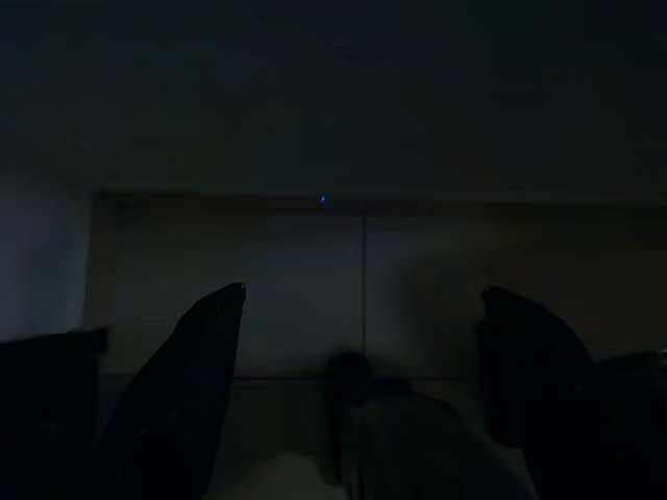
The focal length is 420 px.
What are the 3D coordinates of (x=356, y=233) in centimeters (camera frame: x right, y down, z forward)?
(3.5, -2.6, 64.4)

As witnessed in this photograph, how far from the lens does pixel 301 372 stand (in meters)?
0.61

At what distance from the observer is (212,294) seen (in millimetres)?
99

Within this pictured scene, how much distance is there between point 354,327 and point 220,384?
1.808ft

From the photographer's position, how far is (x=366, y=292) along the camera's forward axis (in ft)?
2.09

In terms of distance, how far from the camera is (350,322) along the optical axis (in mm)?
630

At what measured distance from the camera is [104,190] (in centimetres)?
59.5

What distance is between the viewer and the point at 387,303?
64.0 cm

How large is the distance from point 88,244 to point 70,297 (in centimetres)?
7.9

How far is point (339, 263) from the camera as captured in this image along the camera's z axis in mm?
636

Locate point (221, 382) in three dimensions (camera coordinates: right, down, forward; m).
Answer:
(-0.024, 0.028, 0.089)

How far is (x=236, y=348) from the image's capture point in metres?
0.10

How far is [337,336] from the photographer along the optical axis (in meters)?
0.62

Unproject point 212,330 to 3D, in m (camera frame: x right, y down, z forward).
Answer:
(-0.025, 0.016, 0.084)
